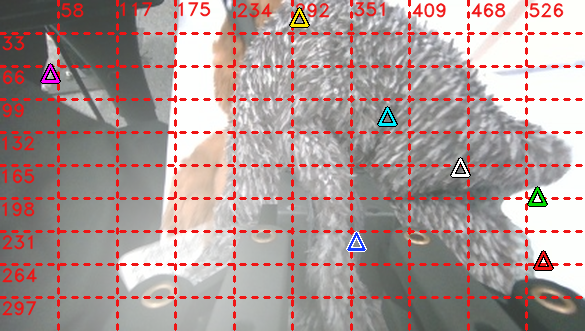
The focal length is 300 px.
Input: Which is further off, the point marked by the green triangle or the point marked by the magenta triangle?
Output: That's the point marked by the magenta triangle.
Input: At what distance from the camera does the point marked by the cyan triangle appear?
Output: Maybe 3.7 inches.
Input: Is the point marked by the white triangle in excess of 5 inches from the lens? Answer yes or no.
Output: No.
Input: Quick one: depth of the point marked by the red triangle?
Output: Maybe 8.0 inches.
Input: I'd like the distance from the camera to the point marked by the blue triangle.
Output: That's 3.1 inches.
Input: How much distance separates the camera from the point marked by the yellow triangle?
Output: The depth is 4.3 inches.
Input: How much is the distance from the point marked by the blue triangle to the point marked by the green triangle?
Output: Just about 8.7 inches.
